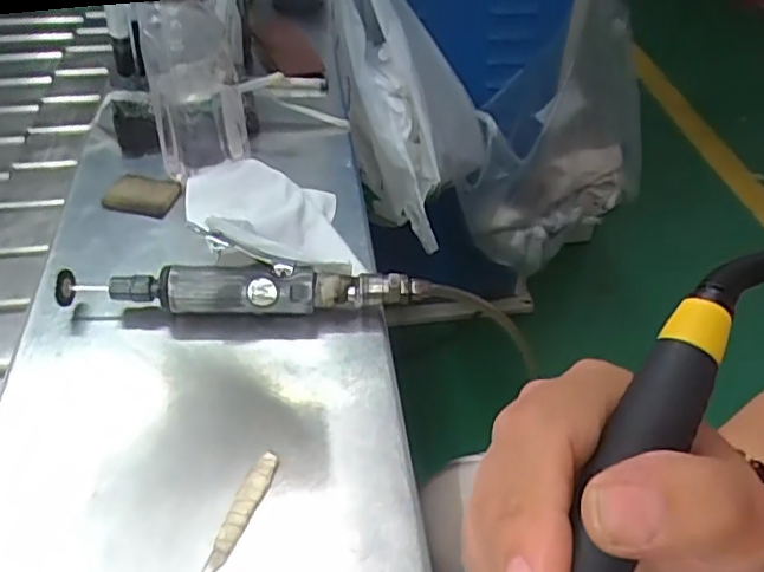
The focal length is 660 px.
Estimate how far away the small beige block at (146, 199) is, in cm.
56.4
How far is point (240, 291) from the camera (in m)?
0.45
